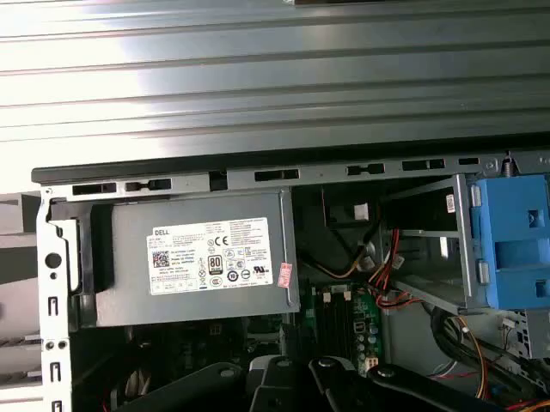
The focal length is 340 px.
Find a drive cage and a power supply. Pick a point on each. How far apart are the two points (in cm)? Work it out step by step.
Drive cage: at (520, 249), depth ≈ 21.0 cm
Power supply: at (198, 258), depth ≈ 21.5 cm
Gap across the image ≈ 20.2 cm
Depth gap = 21.5 - 21.0 = 0.5 cm
Total distance = √(gap across the image² + depth gap²) = √(20.2² + 0.5²) = 20.2 cm
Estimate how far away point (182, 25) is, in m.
0.38
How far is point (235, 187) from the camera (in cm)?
20.8
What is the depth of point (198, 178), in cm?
20.7
